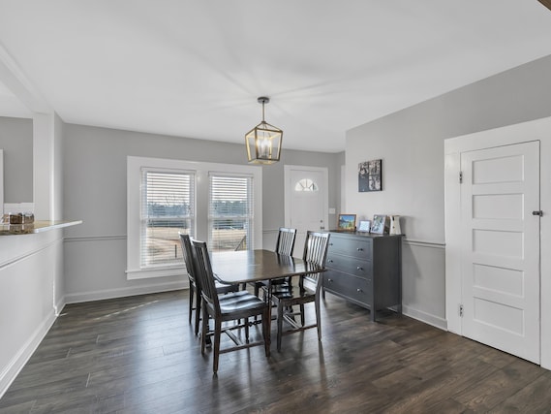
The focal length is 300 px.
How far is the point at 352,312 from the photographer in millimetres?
3552

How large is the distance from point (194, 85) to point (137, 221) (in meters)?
2.44

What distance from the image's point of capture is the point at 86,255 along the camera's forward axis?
165 inches

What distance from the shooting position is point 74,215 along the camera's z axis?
13.5 ft

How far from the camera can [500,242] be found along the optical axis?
2.58m

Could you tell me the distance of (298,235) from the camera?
565cm

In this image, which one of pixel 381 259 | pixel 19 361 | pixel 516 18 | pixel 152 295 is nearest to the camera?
pixel 516 18

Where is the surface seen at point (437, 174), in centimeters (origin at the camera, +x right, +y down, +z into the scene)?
(174, -35, 311)

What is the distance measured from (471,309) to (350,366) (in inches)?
54.3

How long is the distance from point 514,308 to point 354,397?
5.41 ft

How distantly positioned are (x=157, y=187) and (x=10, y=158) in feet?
5.58

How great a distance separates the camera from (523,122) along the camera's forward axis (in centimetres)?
240

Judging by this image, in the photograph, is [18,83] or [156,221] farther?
[156,221]

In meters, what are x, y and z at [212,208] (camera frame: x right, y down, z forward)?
(-1.03, 0.03, 4.92)

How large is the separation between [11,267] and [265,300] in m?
2.02

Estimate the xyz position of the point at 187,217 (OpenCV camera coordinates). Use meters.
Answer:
(-1.38, 0.17, 4.73)

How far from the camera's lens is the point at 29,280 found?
272cm

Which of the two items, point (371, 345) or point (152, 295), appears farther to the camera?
point (152, 295)

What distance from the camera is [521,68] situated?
241cm

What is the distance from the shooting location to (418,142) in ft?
10.8

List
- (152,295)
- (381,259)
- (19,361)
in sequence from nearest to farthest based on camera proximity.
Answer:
(19,361) < (381,259) < (152,295)

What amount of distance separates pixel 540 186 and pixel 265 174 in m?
3.84

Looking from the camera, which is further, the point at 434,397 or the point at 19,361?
the point at 19,361
